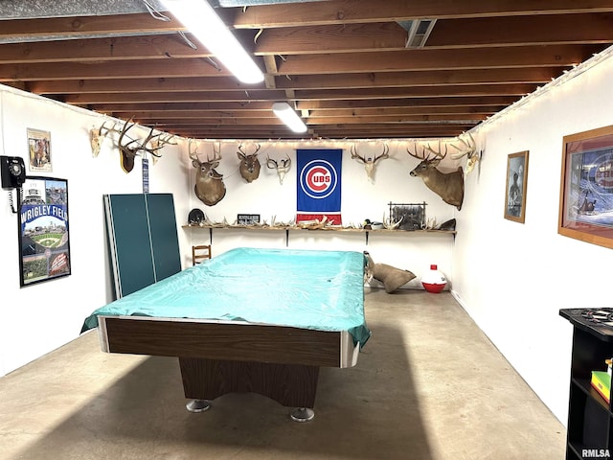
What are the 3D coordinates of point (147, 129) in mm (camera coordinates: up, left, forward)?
(1496, 2369, 6371)

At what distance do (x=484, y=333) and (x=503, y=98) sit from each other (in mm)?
2752

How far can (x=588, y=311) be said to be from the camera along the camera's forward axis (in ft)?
7.27

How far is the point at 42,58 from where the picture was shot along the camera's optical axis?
3053mm

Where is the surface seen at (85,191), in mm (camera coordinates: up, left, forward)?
(455, 2592, 5004)

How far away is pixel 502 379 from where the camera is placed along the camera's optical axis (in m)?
3.91

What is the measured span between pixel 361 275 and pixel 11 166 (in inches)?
131

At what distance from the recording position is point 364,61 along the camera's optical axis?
315 cm

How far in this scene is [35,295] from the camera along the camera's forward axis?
4.27 meters

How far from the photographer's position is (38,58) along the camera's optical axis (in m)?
3.06

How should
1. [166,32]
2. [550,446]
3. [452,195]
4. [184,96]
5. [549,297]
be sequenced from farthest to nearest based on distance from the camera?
1. [452,195]
2. [184,96]
3. [549,297]
4. [550,446]
5. [166,32]

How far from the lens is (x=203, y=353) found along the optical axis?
2523 mm

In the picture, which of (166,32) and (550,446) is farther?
(550,446)

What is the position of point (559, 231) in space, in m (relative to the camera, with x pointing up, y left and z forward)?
(-0.01, -1.93, 3.25)

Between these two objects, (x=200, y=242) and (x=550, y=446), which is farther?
(x=200, y=242)

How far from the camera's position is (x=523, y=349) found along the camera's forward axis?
12.9 ft

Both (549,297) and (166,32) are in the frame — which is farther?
(549,297)

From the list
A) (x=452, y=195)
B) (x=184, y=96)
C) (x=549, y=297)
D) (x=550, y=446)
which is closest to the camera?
(x=550, y=446)

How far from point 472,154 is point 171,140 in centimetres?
480

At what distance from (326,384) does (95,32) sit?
319 cm

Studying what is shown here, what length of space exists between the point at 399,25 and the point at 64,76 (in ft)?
8.85

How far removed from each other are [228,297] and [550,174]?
9.04 ft

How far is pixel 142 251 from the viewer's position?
5941 millimetres
